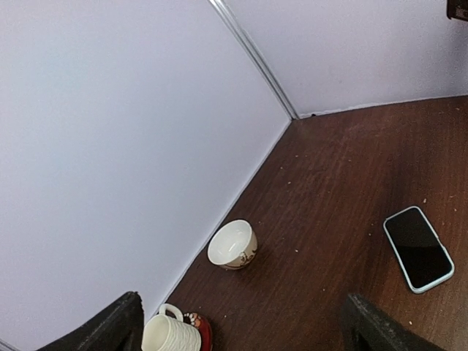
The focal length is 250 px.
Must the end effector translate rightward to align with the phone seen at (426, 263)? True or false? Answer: true
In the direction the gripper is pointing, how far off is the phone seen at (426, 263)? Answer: 5.9 inches
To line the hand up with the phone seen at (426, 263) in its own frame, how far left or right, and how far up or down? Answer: 11.0 inches to the right, then 5.6 inches down
